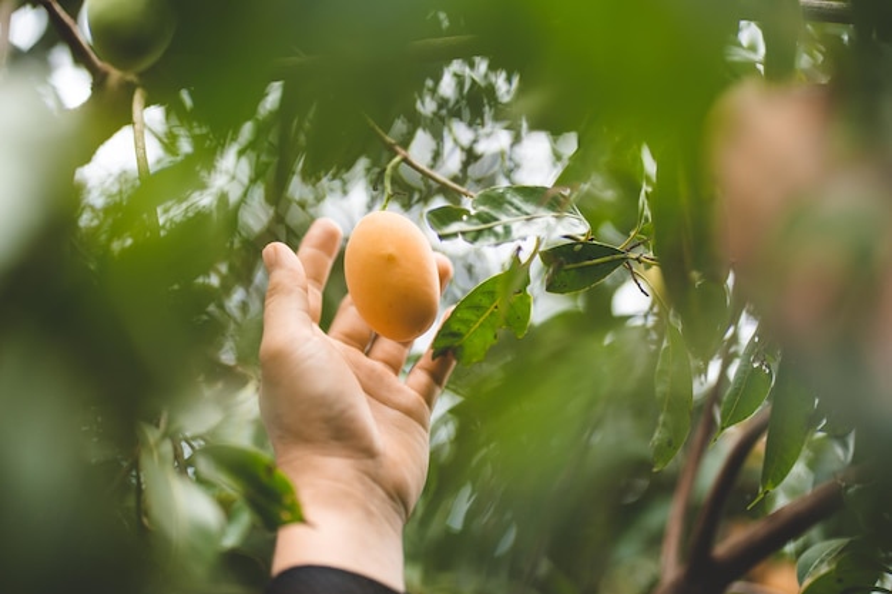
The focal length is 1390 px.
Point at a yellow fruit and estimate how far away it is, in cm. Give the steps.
Location: (392, 275)
Opposite edges: (374, 212), (411, 339)
Size in pixels = √((411 − 374)² + (339 − 212)²) = 132 px
Real size ≈ 7.6 cm
Depth = focal length × real size / size in pixels = 1390 × 7.6 / 132 = 80.0 cm
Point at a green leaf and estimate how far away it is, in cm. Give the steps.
Location: (510, 215)
Opposite edges: (428, 221), (577, 211)
Size in pixels = √((577 − 428)² + (221 − 211)²) = 149 px
Real size ≈ 7.6 cm
Depth = focal length × real size / size in pixels = 1390 × 7.6 / 149 = 70.9 cm
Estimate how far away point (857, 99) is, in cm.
45.0
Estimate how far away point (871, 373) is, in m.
0.442
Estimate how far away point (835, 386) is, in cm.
43.7
